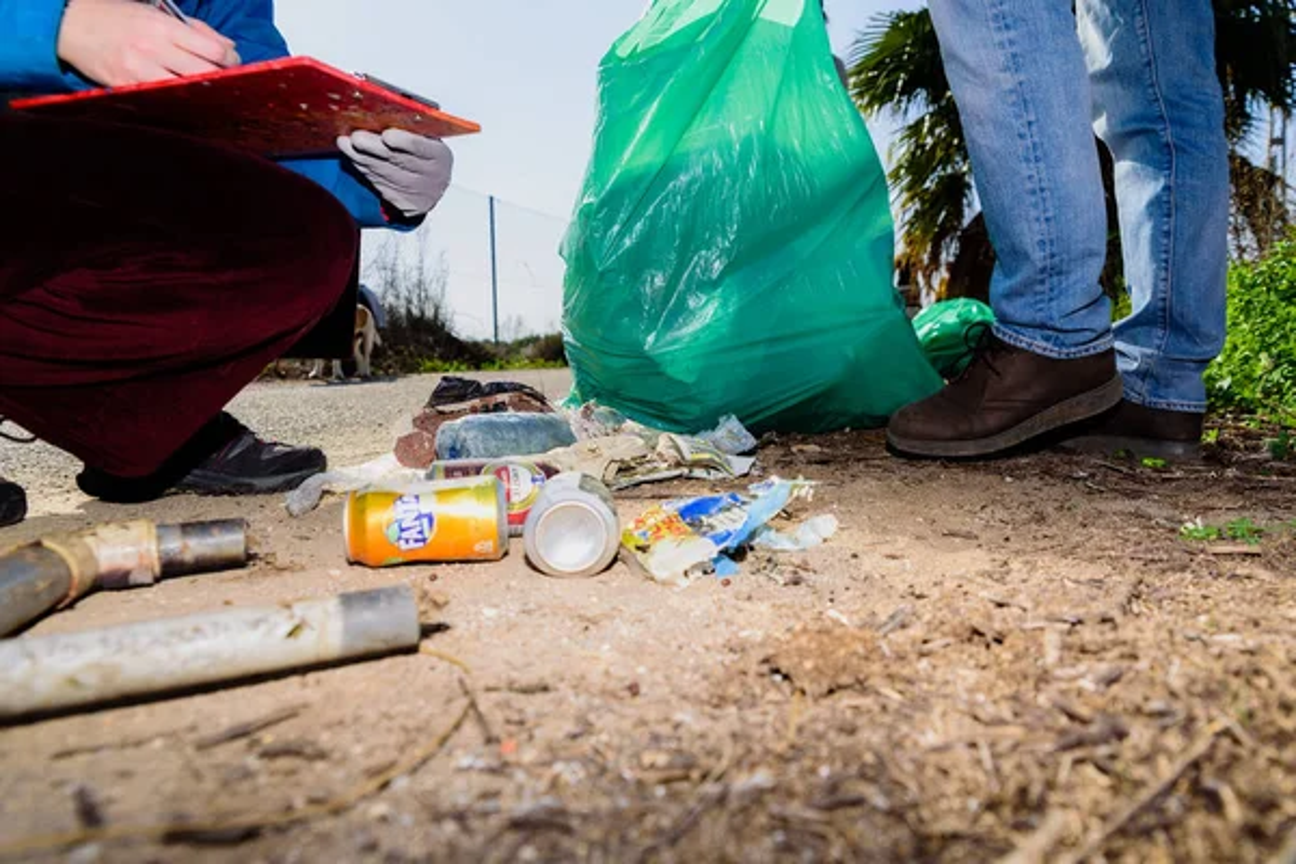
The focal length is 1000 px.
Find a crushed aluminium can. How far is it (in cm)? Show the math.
Pixel: (426, 523)
Edges: (344, 530), (506, 517)
Size in pixels = sqrt((506 - 344)^2 + (530 - 517)^2) = 163 px
Physical size ≈ 11.0 cm
Depth = focal length * physical size / size in pixels = 1000 * 11.0 / 163 = 67.5 cm
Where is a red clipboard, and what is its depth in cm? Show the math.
Pixel: (262, 109)
Edges: (11, 104), (478, 126)
Size in pixels = sqrt((478 - 11)^2 + (126 - 104)^2) = 468 px
Physical size ≈ 34.0 cm
Depth = focal length * physical size / size in pixels = 1000 * 34.0 / 468 = 72.6 cm
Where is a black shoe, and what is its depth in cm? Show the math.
Pixel: (214, 467)
Edges: (78, 484), (322, 454)
Size in pixels = sqrt((322 - 78)^2 + (484 - 454)^2) = 246 px
Physical size ≈ 22.9 cm
Depth = focal length * physical size / size in pixels = 1000 * 22.9 / 246 = 93.1 cm
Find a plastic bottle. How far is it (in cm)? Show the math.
Pixel: (502, 437)
Edges: (437, 441), (571, 430)
Size in pixels = sqrt((571 - 437)^2 + (441 - 430)^2) = 134 px
Physical size ≈ 13.6 cm
Depth = focal length * physical size / size in pixels = 1000 * 13.6 / 134 = 101.5 cm
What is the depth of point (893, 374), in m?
1.112
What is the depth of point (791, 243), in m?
1.067
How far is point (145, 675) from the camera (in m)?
0.479
